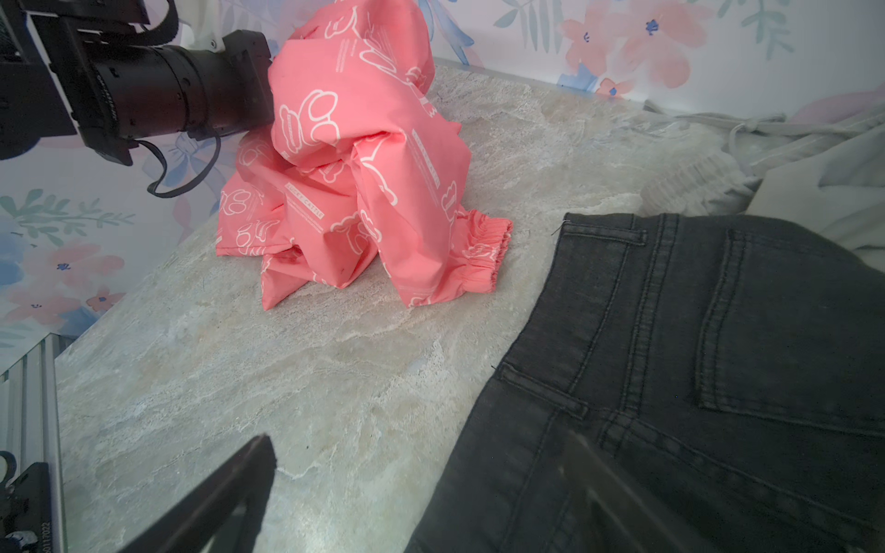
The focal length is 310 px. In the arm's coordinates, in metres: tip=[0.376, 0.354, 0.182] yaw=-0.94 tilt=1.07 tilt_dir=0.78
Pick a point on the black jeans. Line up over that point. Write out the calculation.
Black jeans: pixel (694, 358)
Going straight down, the gripper lands at: (475, 475)
Error right in the image ≈ 0.150 m
Error up in the image ≈ 0.056 m
Image right, in the arm's axes = (cos(yaw), sin(yaw)) = (cos(-0.94), sin(-0.94)) = (0.590, -0.808)
Image up, in the arm's axes = (-sin(yaw), cos(yaw)) = (0.808, 0.590)
Move = error right · image right + error up · image up = 0.150 · (0.590, -0.808) + 0.056 · (0.808, 0.590) = (0.134, -0.088) m
New position = tip + move = (0.376, 0.354) + (0.134, -0.088) = (0.510, 0.266) m
Length of the move = √(0.134² + (-0.088)²) = 0.160 m
Lined up to begin with (within 0.02 m)? 0.160 ≥ 0.02, so no
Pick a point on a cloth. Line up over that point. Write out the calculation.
Cloth: pixel (358, 167)
Going straight down, the gripper lands at: (475, 475)
Error right in the image ≈ -0.046 m
Error up in the image ≈ 0.165 m
Image right, in the arm's axes = (cos(yaw), sin(yaw)) = (cos(-0.94), sin(-0.94)) = (0.590, -0.808)
Image up, in the arm's axes = (-sin(yaw), cos(yaw)) = (0.808, 0.590)
Move = error right · image right + error up · image up = -0.046 · (0.590, -0.808) + 0.165 · (0.808, 0.590) = (0.106, 0.135) m
New position = tip + move = (0.376, 0.354) + (0.106, 0.135) = (0.482, 0.489) m
Length of the move = √(0.106² + 0.135²) = 0.172 m
Lined up to begin with (within 0.02 m)? 0.172 ≥ 0.02, so no
